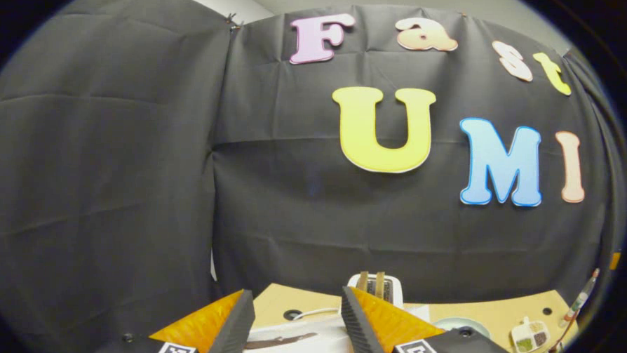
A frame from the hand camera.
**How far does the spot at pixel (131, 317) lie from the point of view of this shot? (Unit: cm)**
43.2 cm.

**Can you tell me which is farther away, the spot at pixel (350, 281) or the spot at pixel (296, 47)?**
The spot at pixel (296, 47).

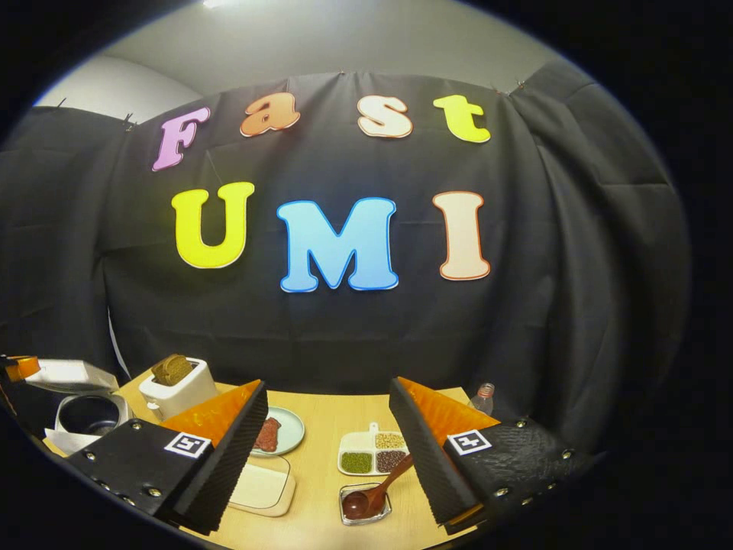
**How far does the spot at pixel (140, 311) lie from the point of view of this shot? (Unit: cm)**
59.7 cm.

